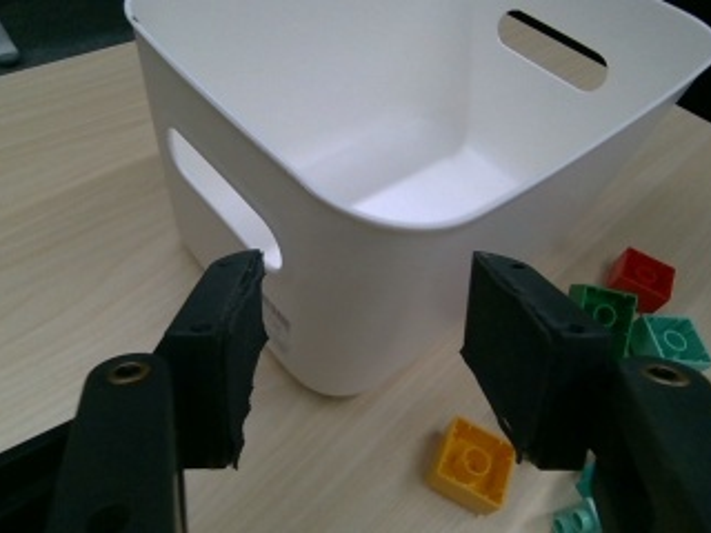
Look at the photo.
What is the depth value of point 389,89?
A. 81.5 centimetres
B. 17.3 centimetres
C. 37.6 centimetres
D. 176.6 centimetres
C

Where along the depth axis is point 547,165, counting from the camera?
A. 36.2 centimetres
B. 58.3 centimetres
A

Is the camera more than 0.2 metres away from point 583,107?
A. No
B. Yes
B

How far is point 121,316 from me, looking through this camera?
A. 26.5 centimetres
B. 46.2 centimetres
A

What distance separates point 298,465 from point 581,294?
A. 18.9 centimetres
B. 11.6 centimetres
A

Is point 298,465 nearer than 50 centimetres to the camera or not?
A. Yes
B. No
A

